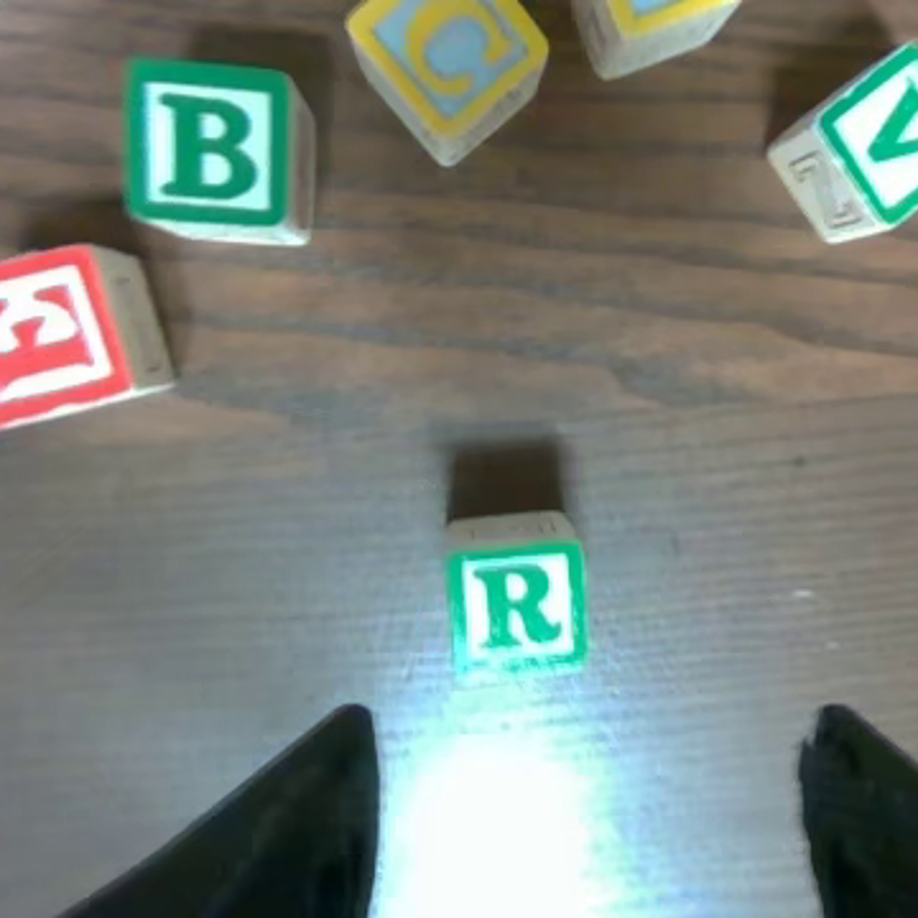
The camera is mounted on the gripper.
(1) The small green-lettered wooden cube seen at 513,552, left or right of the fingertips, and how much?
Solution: 1.5 centimeters to the left
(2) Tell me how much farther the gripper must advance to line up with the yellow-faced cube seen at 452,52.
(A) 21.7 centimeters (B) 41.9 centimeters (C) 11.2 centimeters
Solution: (C) 11.2 centimeters
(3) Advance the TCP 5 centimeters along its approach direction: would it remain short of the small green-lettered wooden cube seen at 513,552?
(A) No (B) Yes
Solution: (B) Yes
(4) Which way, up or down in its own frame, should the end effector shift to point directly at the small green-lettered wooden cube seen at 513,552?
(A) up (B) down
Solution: (B) down
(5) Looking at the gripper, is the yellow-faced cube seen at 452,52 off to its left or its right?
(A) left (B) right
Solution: (A) left
